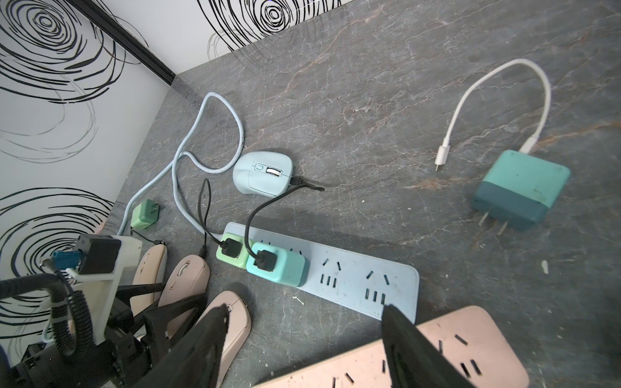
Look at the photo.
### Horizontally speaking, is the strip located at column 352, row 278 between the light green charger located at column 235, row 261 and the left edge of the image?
no

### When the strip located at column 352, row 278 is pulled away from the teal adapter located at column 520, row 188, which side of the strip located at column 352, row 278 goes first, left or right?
left

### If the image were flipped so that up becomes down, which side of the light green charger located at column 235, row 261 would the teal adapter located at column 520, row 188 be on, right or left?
right

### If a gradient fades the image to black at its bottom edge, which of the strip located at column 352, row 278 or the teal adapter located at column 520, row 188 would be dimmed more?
the strip

